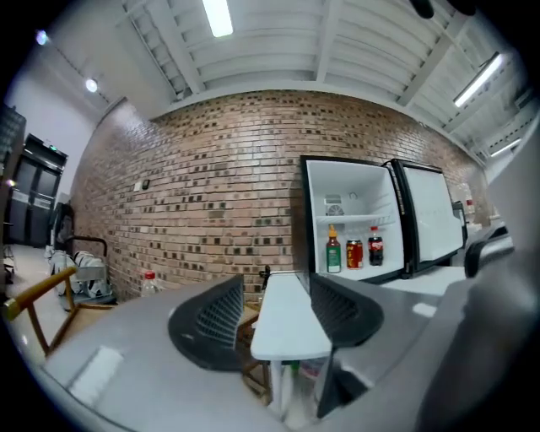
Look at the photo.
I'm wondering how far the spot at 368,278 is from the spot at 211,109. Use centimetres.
175.8

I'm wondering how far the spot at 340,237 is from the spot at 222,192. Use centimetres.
78.0

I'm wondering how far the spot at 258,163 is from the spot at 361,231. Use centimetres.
78.1

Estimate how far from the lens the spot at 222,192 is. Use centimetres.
84.9

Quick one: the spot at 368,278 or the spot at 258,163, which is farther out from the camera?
spot at 258,163

